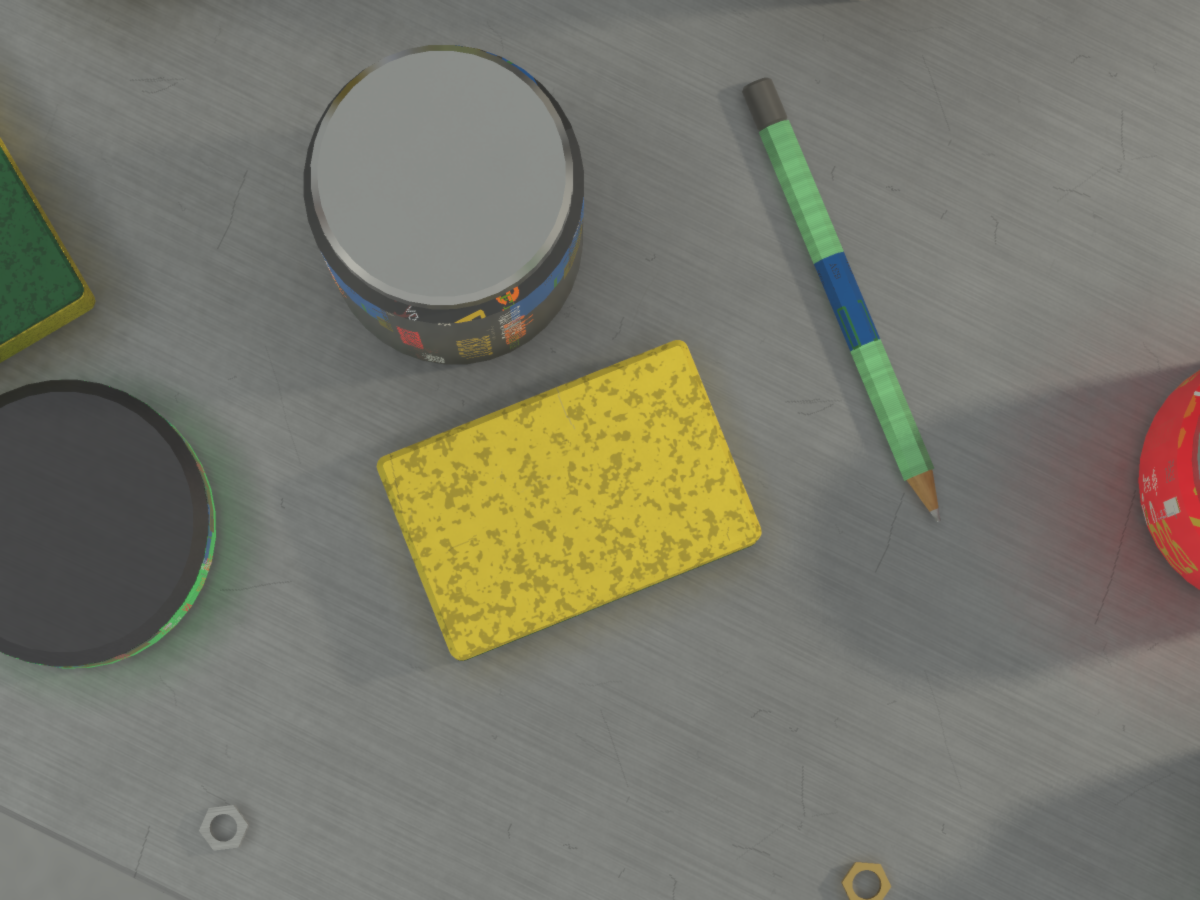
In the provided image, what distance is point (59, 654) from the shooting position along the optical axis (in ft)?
4.00

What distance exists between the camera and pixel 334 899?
1250 millimetres

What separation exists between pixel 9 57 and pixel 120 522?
0.15 m

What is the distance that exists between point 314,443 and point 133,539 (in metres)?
0.07

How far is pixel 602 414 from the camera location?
4.037 feet

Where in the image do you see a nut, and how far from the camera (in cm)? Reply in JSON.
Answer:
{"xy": [208, 827], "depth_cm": 124.4}

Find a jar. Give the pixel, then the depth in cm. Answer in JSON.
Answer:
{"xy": [447, 202], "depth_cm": 112.1}

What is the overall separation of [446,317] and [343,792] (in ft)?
0.60

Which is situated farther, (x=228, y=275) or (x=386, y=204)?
(x=228, y=275)

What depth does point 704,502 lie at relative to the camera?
122.9cm

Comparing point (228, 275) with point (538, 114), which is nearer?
point (538, 114)

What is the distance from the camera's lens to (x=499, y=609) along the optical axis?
122.6cm

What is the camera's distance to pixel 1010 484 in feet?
4.13

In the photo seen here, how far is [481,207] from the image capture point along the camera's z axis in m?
1.12

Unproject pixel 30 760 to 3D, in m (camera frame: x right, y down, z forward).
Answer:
(-0.172, 0.094, 1.252)

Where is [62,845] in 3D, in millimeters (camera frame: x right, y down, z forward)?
(-245, 180, 1893)

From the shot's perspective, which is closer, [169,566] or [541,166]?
[541,166]

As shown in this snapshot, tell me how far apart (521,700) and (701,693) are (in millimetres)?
54

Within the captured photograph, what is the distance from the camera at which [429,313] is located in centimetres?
113.6
